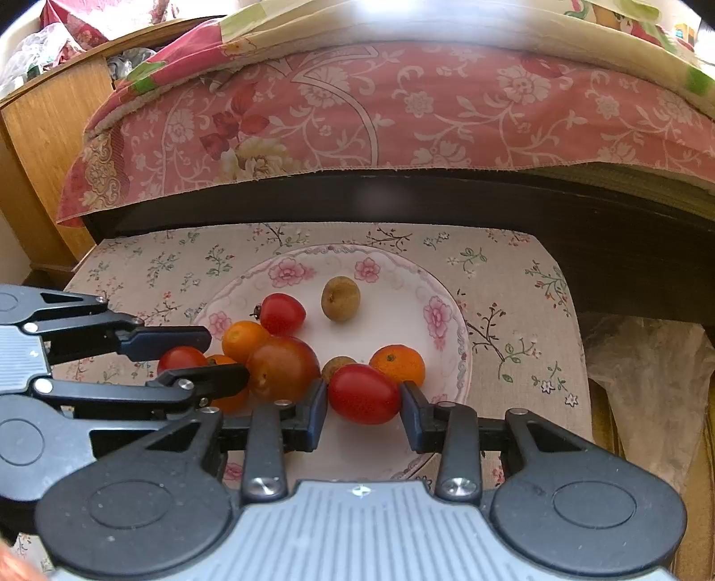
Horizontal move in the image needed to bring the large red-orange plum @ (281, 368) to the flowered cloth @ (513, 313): right.
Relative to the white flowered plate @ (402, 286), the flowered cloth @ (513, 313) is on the right in the image.
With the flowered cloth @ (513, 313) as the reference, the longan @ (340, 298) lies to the left in the picture.
